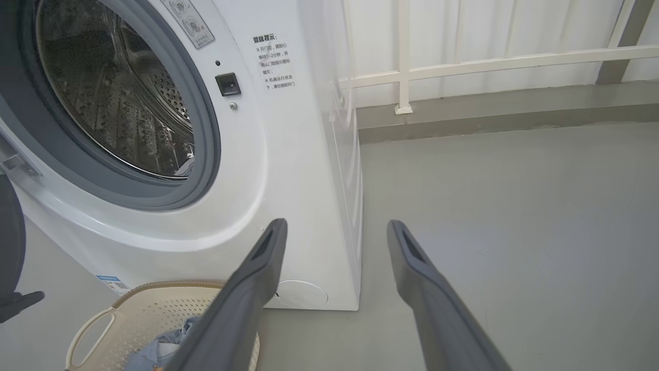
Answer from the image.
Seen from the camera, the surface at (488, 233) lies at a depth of 57.6 cm.
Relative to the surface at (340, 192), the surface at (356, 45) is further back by 59.2 cm.
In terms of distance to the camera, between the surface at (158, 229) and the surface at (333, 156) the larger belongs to the surface at (158, 229).
